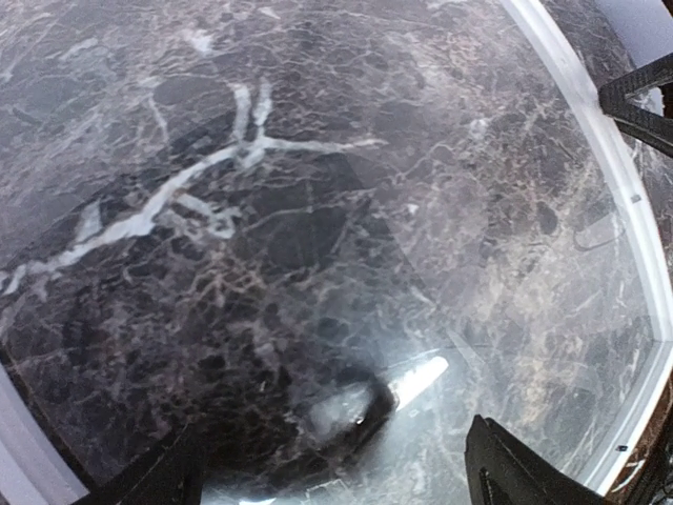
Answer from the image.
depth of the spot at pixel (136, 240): 9.8 cm.
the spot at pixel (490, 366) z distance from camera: 13.2 cm.
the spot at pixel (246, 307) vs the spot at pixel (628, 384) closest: The spot at pixel (246, 307).
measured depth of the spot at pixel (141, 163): 10.1 cm.
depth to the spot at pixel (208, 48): 11.1 cm.
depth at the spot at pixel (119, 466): 8.7 cm.
